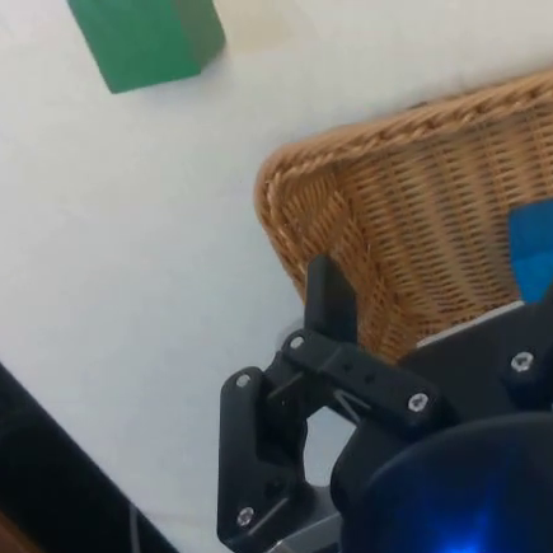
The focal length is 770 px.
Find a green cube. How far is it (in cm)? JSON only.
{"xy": [144, 43], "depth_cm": 36.7}
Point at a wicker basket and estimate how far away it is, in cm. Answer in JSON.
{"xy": [407, 196], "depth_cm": 44.1}
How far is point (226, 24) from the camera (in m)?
0.407
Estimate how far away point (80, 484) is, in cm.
79.2
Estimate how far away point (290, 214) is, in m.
0.407
